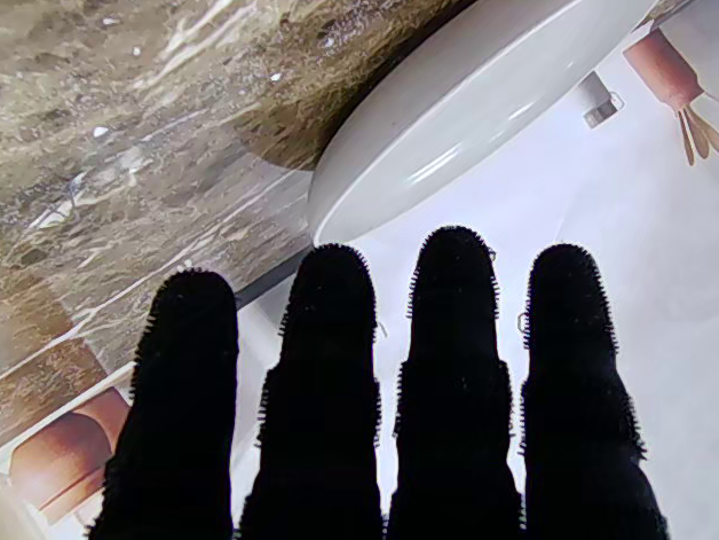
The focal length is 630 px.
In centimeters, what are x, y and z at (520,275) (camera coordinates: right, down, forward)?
(18.3, 0.6, 68.6)

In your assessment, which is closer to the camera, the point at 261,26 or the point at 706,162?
the point at 261,26

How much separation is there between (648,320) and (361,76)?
20.77 inches

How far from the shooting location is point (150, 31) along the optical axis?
0.560ft

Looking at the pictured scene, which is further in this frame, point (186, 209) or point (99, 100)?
point (186, 209)

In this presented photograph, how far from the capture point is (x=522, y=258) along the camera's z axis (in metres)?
0.69

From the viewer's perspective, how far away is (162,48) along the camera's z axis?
0.580 ft

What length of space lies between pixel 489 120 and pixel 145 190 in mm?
242

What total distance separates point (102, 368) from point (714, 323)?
613 mm

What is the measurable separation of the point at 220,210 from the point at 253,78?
124mm

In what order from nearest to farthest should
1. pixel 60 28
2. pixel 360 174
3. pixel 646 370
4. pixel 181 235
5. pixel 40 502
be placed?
pixel 60 28 → pixel 360 174 → pixel 181 235 → pixel 40 502 → pixel 646 370

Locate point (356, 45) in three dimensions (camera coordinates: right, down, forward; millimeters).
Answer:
(0, -90, 250)

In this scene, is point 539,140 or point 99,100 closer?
point 99,100

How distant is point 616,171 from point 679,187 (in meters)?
0.08

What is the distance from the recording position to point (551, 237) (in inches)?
27.38

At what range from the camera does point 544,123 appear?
720 mm

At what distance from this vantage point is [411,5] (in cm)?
24.6

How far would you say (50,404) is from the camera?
19.89 inches

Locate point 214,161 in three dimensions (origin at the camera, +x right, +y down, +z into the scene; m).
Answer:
(-0.059, -0.046, 0.275)

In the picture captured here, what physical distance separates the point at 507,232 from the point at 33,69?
23.18 inches

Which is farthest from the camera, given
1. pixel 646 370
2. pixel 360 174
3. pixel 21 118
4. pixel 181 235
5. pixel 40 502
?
pixel 646 370

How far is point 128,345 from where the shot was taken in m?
0.49

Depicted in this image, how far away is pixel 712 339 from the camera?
65.7 centimetres
